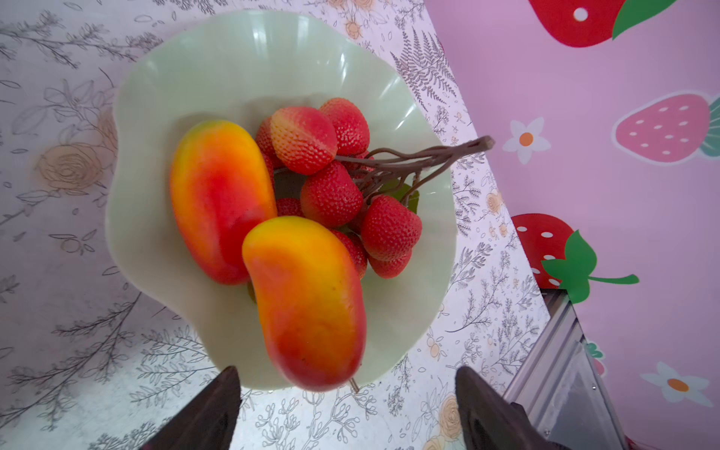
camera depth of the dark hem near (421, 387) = dark hem not visible
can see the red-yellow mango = YES
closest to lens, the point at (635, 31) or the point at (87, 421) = the point at (87, 421)
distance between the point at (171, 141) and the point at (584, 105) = 42 cm
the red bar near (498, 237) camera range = not visible
